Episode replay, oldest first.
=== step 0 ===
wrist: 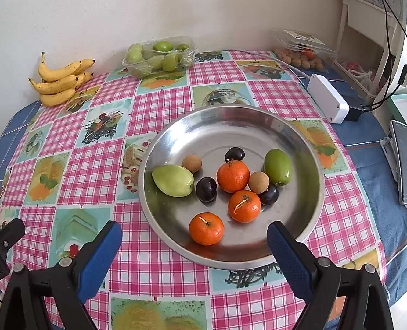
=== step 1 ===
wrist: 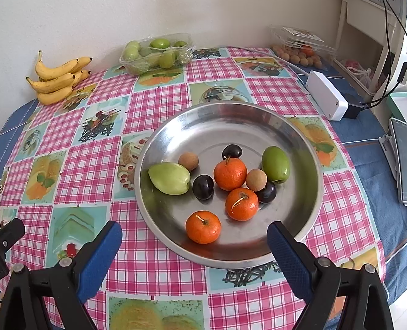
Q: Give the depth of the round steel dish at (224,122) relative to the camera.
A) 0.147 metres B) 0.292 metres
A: B)
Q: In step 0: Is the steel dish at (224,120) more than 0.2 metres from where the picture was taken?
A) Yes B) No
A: A)
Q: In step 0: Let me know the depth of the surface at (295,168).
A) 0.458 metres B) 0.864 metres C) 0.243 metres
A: C)
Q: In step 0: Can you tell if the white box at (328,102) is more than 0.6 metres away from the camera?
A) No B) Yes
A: A)
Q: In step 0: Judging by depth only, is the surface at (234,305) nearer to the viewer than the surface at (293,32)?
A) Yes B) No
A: A)
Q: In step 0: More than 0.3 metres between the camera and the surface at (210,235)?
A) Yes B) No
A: B)
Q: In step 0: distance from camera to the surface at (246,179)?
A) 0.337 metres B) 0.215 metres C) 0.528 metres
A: B)
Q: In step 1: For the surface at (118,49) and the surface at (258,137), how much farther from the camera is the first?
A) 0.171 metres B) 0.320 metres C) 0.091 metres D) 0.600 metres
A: A)
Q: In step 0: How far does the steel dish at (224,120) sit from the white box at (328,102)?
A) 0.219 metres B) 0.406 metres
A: A)
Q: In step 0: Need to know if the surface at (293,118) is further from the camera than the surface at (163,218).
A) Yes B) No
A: A)
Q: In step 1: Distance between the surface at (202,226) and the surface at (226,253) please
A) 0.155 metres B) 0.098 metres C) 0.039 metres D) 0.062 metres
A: C)
